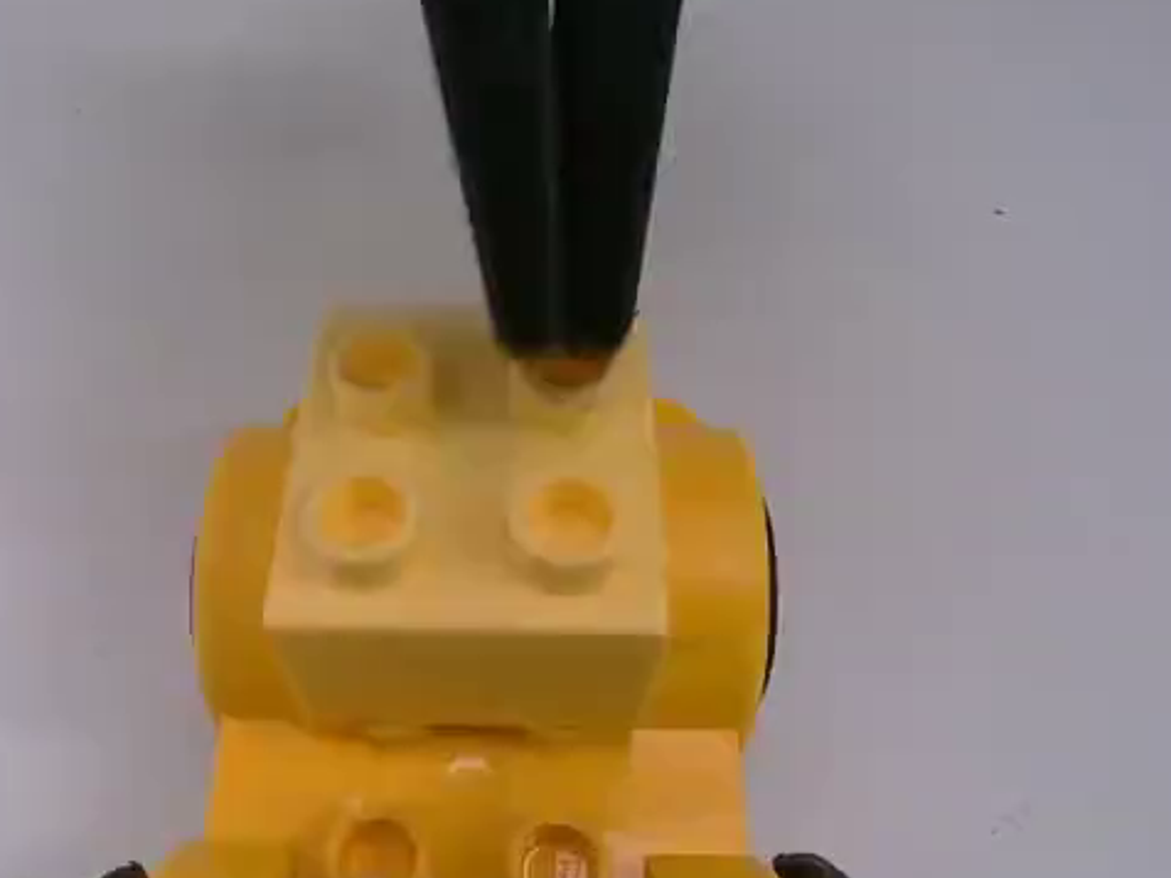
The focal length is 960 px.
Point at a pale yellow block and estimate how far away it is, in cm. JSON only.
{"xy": [466, 589], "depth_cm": 8.0}
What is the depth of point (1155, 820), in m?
0.109
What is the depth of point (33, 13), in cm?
19.7
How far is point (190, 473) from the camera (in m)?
0.138
